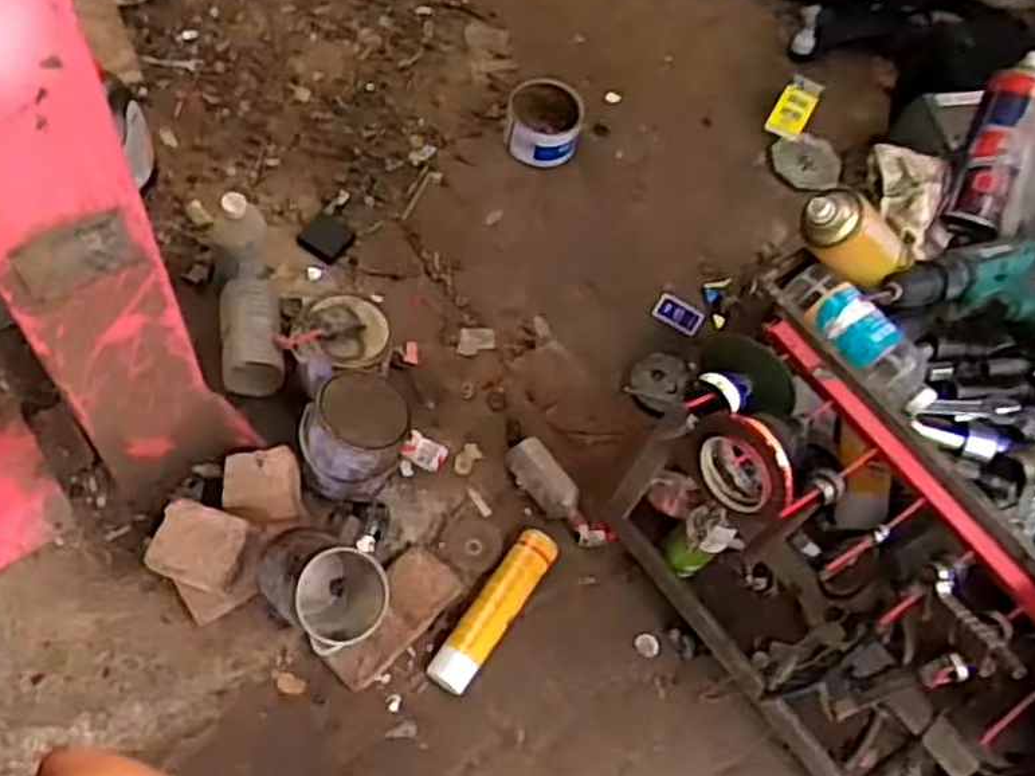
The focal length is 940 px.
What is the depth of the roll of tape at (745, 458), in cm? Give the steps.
Edges: (741, 414), (741, 515)
Actual span: about 9.7 cm
Span in the image = 515 - 414 = 101 px
Distance = focal length * actual span / span in the image = 940 * 9.7 / 101 = 90.3 cm
